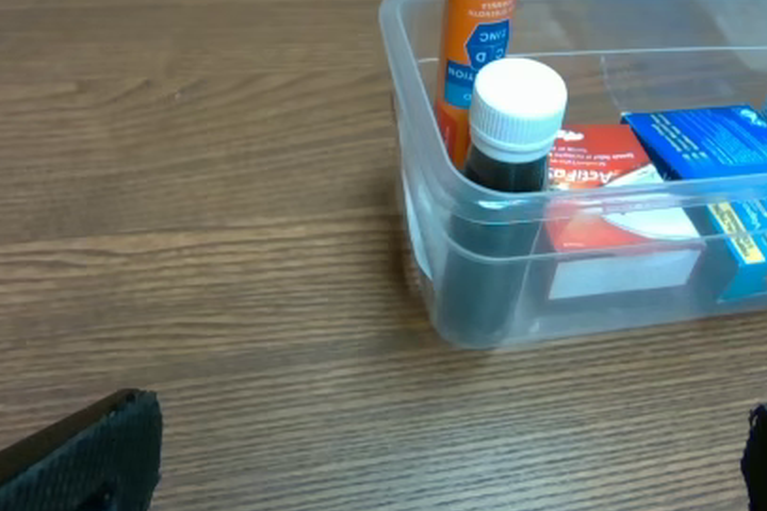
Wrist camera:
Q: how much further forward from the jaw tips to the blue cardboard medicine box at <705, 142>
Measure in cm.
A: 23 cm more.
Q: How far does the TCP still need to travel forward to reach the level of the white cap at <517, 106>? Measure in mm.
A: I'd say 112 mm.
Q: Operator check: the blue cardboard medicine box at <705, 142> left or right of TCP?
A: Going by the photo, right.
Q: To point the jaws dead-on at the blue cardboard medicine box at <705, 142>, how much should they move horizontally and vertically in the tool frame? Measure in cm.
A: Go 13 cm right and 4 cm down.
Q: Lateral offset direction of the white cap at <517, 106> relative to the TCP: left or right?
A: Right for the white cap at <517, 106>.
